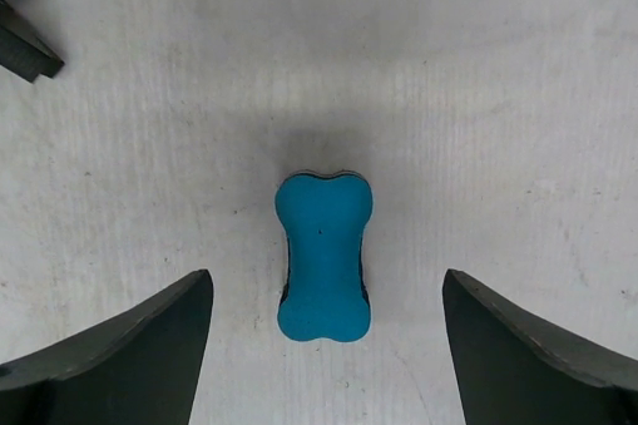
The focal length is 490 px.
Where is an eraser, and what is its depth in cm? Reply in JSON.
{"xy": [325, 256], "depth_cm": 19.8}
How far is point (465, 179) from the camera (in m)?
0.21
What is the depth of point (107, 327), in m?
0.10
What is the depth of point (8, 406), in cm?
5.6
